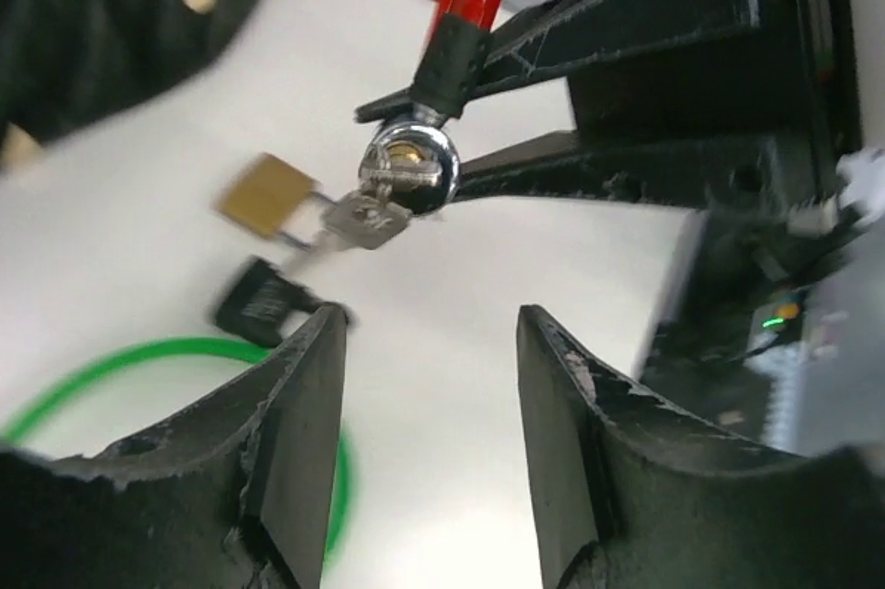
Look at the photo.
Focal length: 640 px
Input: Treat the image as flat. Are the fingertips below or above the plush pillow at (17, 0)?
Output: below
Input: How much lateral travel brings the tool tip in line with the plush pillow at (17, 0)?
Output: left 26.5 cm
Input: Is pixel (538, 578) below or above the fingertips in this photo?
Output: below
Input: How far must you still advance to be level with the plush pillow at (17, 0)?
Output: 29.4 cm
